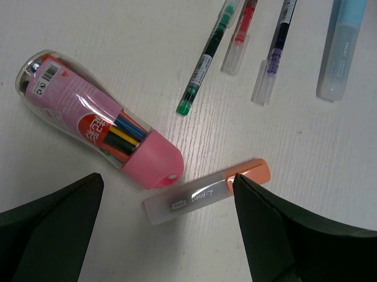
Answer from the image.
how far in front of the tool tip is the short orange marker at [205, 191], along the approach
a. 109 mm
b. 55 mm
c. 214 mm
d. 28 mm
d.
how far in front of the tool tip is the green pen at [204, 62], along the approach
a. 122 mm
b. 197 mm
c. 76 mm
a.
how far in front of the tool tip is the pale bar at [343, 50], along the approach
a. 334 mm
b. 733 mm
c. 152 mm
c.
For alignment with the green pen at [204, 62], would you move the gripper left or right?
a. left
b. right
b.
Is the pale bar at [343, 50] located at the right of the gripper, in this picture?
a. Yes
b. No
a.
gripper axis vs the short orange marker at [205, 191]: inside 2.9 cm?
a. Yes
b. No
b.
